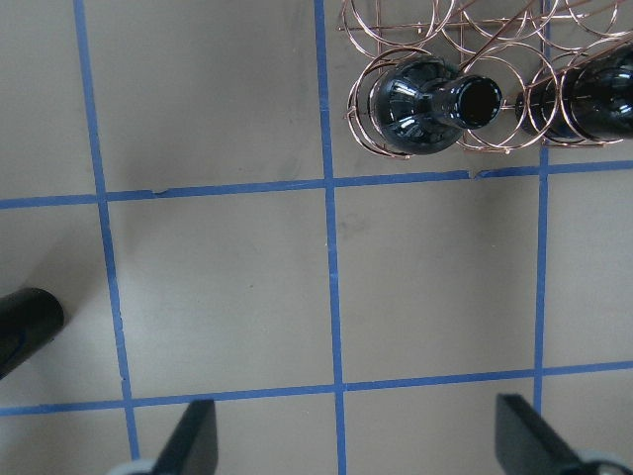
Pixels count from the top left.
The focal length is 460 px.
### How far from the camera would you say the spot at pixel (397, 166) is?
501mm

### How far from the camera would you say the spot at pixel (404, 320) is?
531mm

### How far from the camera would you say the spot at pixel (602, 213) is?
519mm

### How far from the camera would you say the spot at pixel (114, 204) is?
496mm

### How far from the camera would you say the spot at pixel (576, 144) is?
450mm

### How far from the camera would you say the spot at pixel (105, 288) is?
512mm

